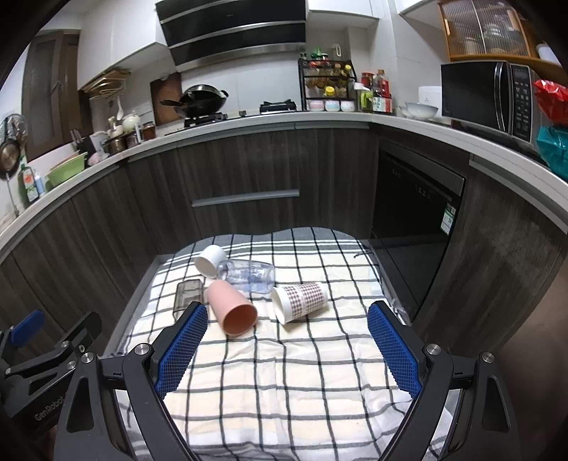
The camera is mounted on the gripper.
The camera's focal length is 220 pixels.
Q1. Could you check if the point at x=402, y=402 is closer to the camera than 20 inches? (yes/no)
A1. yes

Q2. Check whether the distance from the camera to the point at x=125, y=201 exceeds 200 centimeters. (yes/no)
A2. no

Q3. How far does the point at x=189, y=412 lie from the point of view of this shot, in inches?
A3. 9.9 inches

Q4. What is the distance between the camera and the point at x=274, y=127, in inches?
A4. 35.9 inches

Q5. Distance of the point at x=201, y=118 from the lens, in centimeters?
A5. 106.9 centimeters

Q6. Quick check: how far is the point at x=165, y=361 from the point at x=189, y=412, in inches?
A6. 12.4 inches

